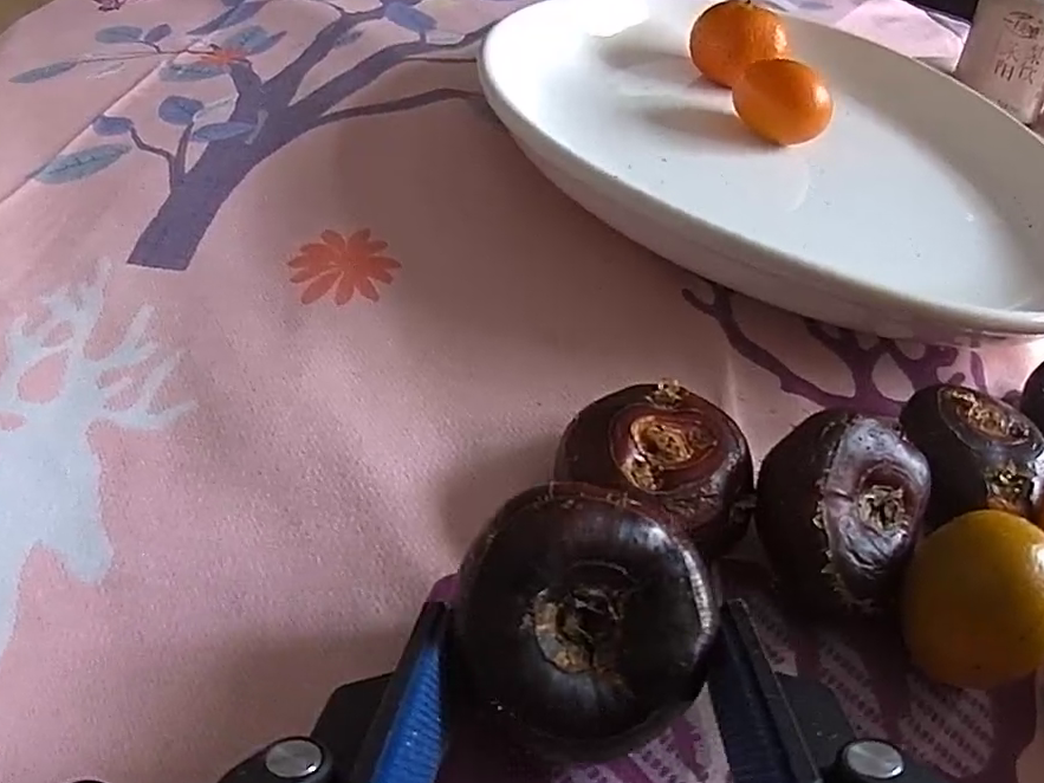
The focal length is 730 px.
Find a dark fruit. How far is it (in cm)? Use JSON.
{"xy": [587, 607], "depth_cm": 10.7}
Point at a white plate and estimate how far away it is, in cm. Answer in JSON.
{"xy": [928, 218], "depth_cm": 25.4}
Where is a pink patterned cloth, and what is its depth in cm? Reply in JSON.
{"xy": [107, 437], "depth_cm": 14.9}
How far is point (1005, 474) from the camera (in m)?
0.148
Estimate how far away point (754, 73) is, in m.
0.254
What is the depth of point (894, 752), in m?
0.075
